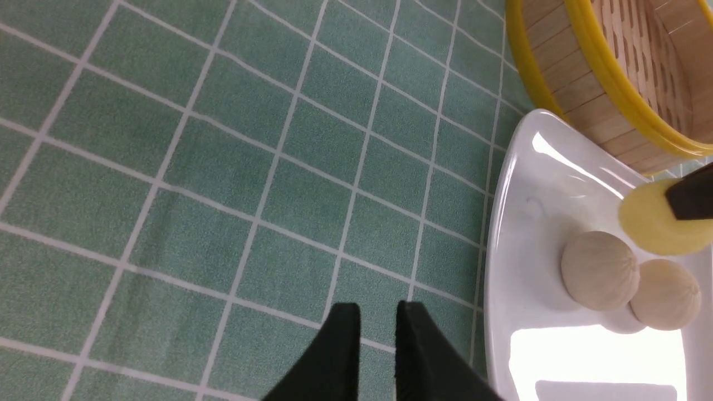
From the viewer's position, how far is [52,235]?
0.655 feet

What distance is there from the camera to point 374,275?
274 millimetres

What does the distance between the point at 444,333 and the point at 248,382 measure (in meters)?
0.117

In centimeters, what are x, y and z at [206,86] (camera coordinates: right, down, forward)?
(-7.6, -6.1, 25.3)

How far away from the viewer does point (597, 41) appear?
34.4cm

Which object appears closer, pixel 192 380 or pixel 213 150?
pixel 192 380

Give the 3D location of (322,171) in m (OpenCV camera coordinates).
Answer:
(-0.020, -0.019, 0.275)

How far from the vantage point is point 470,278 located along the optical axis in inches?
12.20

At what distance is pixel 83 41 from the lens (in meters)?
0.227

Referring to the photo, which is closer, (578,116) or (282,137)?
(282,137)

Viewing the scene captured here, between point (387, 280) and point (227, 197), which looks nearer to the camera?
point (227, 197)

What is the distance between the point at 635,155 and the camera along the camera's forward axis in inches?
15.47

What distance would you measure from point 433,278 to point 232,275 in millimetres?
120

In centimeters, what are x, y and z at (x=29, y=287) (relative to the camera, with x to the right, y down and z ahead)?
(-12.5, 3.1, 19.1)

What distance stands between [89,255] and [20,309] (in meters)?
0.030

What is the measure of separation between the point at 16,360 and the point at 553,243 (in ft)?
1.028

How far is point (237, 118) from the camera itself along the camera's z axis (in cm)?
25.7

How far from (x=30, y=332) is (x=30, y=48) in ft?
0.389

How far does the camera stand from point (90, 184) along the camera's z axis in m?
0.212

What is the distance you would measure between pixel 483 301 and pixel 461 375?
0.218m

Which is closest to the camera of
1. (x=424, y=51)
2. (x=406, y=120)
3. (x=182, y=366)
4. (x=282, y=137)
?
(x=182, y=366)

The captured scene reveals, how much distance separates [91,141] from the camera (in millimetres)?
217

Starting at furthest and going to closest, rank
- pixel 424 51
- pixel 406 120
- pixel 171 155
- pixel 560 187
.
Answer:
pixel 560 187 > pixel 424 51 > pixel 406 120 > pixel 171 155
